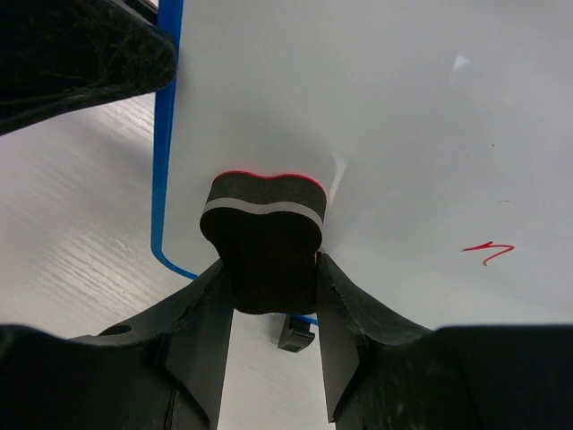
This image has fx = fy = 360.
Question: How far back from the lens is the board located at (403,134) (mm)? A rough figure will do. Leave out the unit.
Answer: 104

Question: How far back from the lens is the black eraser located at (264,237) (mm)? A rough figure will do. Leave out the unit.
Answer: 121

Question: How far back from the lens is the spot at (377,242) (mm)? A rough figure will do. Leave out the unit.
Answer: 139

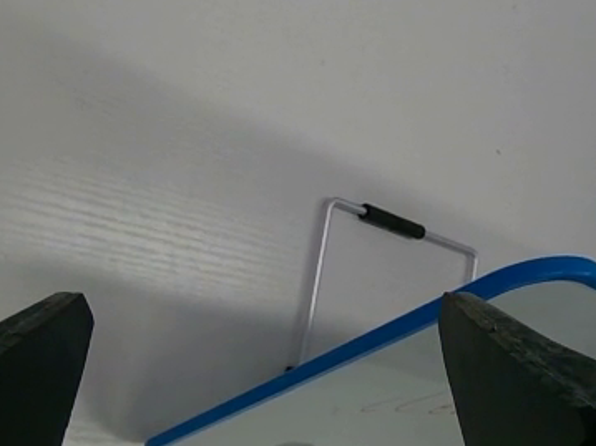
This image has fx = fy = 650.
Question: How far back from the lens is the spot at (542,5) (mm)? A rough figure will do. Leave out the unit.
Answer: 542

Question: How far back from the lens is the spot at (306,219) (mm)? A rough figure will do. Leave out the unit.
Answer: 373

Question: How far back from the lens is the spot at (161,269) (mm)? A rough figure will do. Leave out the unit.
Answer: 314

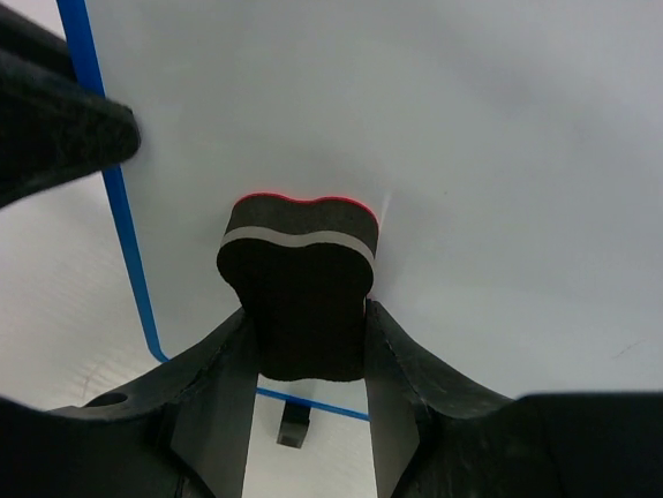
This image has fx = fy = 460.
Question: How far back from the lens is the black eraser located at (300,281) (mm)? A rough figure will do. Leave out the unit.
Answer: 122

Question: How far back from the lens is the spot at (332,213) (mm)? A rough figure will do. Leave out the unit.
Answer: 119

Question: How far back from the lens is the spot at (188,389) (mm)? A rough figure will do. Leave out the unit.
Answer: 81

